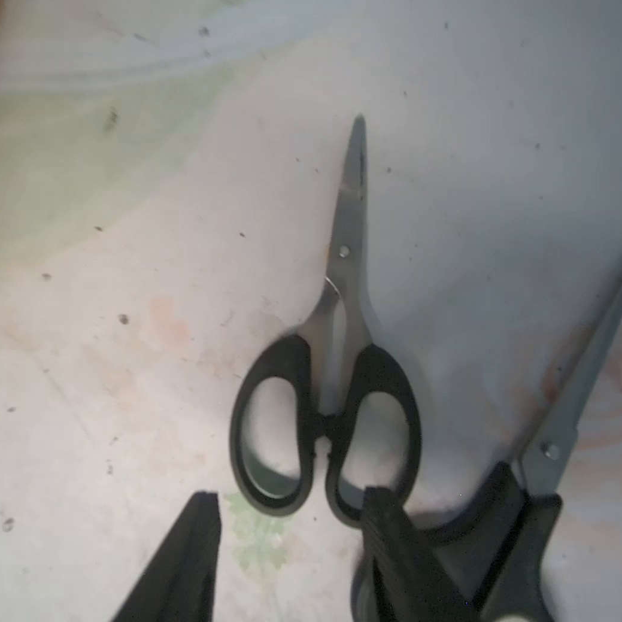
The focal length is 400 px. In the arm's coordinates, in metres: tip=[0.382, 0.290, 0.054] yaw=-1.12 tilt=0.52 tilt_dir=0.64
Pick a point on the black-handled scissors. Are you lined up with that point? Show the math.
Black-handled scissors: pixel (293, 358)
Going straight down, the gripper lands at: (291, 444)
Offset right in the image ≈ 0.001 m
Offset up in the image ≈ 0.026 m
Image right, in the arm's axes = (cos(yaw), sin(yaw)) = (cos(-1.12), sin(-1.12)) = (0.436, -0.900)
Image up, in the arm's axes = (-sin(yaw), cos(yaw)) = (0.900, 0.436)
Move = offset right × image right + offset up × image up = 0.001 × (0.436, -0.900) + 0.026 × (0.900, 0.436) = (0.024, 0.010) m
Goal = tip + move = (0.382, 0.290) + (0.024, 0.010) = (0.406, 0.300) m
Length of the move = √(0.024² + 0.010²) = 0.026 m
Lined up (within 0.02 m)? 0.026 ≥ 0.02, so no
